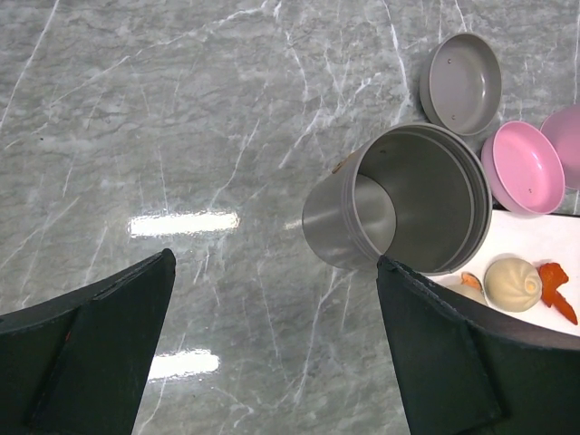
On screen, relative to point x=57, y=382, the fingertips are higher.
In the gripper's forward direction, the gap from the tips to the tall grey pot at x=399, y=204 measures 17 cm.
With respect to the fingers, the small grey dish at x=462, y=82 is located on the right.
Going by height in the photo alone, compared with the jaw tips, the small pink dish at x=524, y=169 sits higher.
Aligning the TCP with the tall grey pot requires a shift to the right.
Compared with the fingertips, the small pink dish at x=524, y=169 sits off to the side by 29 cm to the right.
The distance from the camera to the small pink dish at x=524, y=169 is 43 cm.
